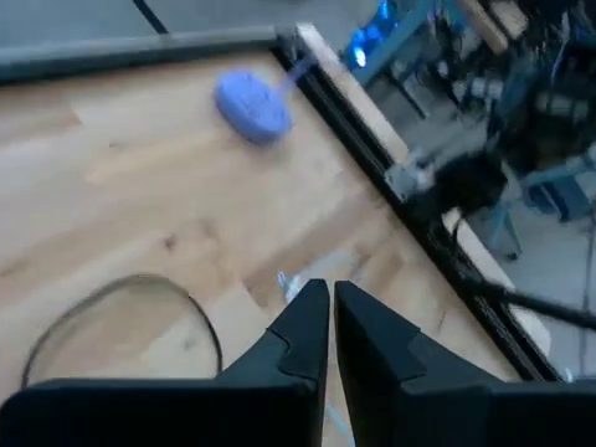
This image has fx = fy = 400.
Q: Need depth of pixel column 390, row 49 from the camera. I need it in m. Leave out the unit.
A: 2.079
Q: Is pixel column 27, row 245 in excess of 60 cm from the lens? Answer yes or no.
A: no
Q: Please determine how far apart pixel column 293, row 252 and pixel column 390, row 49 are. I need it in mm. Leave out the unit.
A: 1907
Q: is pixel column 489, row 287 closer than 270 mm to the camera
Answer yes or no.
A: no
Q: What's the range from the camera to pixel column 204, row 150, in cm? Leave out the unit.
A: 48.1
